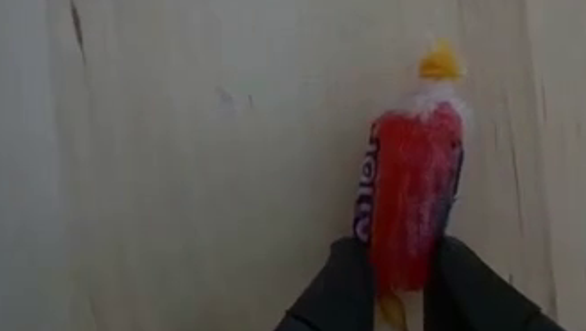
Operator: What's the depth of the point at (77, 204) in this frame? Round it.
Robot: around 11 centimetres
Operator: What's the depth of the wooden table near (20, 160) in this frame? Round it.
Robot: around 11 centimetres
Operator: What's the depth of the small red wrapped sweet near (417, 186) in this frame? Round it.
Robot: around 10 centimetres
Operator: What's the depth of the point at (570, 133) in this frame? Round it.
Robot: around 11 centimetres
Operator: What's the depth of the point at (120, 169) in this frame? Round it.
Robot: around 11 centimetres
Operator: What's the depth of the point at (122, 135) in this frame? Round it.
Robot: around 11 centimetres
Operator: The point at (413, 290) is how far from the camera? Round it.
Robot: around 10 centimetres
